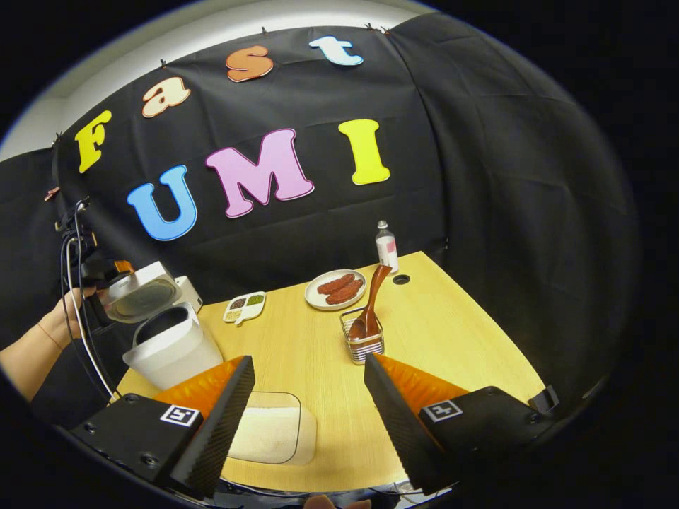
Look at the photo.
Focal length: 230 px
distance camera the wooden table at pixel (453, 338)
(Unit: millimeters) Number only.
414

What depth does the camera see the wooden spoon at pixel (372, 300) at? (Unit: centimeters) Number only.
45.3

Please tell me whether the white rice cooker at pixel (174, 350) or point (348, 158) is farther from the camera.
point (348, 158)

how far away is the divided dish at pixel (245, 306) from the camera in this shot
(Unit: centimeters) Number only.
72.7

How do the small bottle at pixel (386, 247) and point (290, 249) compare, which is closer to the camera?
small bottle at pixel (386, 247)

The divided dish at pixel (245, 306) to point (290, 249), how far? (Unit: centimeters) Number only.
30.6

